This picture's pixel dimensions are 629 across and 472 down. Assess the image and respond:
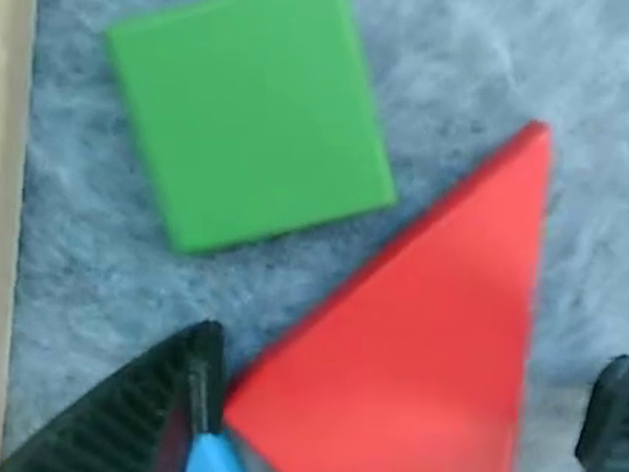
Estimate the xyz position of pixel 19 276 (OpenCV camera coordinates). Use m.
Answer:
(-0.050, 0.007, 0.114)

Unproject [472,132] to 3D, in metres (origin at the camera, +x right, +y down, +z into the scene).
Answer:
(0.024, -0.016, 0.108)

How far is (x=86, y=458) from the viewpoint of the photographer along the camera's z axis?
0.287 feet

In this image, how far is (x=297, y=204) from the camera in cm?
10.2

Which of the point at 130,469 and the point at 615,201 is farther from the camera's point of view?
the point at 615,201

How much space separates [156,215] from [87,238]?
1.2 cm

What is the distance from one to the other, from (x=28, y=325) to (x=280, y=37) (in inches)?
2.59

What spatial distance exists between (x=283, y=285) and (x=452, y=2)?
0.05 metres

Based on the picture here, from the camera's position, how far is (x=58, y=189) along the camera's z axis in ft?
0.36

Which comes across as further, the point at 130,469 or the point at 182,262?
the point at 182,262

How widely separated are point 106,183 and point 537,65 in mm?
70

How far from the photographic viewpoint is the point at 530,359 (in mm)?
121

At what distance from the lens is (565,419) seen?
0.409ft

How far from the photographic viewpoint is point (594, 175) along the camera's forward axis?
11.1 cm

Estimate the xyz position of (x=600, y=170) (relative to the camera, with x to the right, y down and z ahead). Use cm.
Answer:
(4.5, -1.0, 11.1)

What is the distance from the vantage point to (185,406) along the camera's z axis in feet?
0.34

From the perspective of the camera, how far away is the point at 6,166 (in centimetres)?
10.0

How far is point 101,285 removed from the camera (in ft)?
0.38

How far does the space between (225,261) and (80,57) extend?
4.0cm

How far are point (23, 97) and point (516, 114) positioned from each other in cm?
7.5
